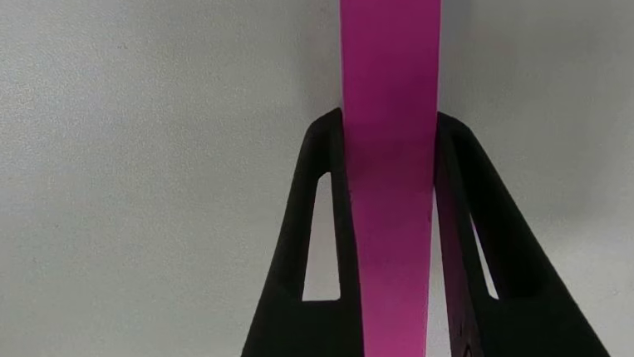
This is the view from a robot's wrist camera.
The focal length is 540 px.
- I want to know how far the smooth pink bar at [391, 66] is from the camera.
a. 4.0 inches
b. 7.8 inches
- a
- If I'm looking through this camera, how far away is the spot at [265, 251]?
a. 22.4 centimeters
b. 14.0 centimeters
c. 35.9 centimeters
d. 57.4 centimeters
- b
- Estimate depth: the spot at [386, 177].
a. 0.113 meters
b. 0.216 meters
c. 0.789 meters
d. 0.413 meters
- a
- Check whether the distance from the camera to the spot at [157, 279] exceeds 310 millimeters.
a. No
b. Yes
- a
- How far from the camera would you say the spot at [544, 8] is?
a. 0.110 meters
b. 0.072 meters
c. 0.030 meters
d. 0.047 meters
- a
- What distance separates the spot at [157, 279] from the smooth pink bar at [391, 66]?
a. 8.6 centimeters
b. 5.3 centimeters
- a
